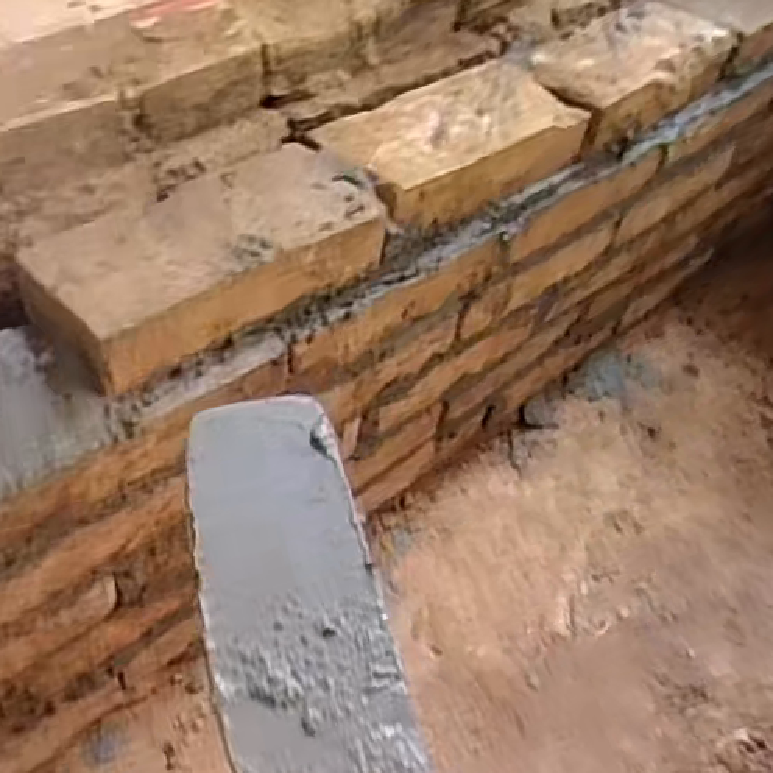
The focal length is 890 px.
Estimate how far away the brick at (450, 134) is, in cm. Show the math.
Opposite edges: (314, 140), (589, 113)
Physical size ≈ 22.7 cm
Size in pixels = √((589 − 314)² + (140 − 113)²) = 276 px
Distance = focal length × physical size / size in pixels = 890 × 22.7 / 276 = 73.2 cm
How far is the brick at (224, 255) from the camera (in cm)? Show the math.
Opposite edges: (57, 338), (366, 187)
Physical size ≈ 23.6 cm
Size in pixels = √((366 − 57)² + (338 − 187)²) = 344 px
Distance = focal length × physical size / size in pixels = 890 × 23.6 / 344 = 61.1 cm
